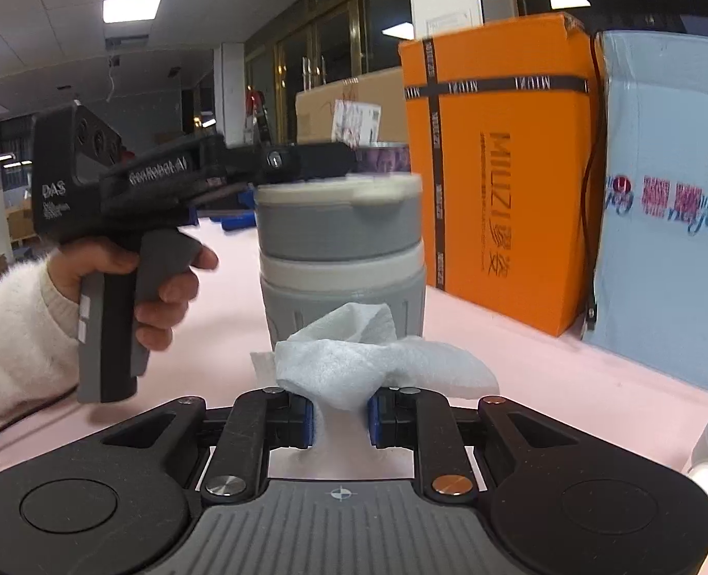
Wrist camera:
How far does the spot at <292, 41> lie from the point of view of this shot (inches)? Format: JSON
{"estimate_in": 142}
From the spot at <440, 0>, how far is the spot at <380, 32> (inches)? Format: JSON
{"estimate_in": 51}
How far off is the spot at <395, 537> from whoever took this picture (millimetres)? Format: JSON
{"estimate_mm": 46}
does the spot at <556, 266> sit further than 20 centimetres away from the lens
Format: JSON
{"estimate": true}
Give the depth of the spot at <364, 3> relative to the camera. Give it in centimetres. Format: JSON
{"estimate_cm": 266}
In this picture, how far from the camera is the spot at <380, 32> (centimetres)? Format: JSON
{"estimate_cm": 268}
